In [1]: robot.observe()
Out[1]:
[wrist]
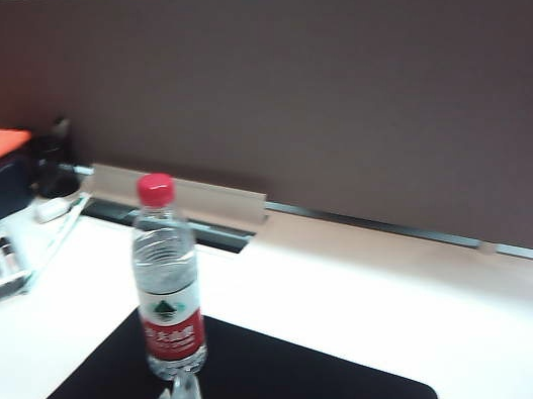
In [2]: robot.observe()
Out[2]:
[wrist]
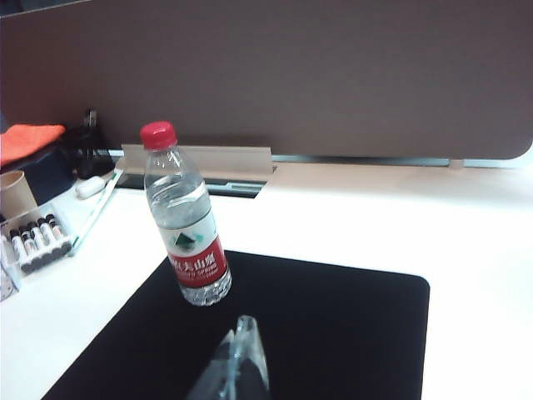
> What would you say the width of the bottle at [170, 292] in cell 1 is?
approx. 6 centimetres
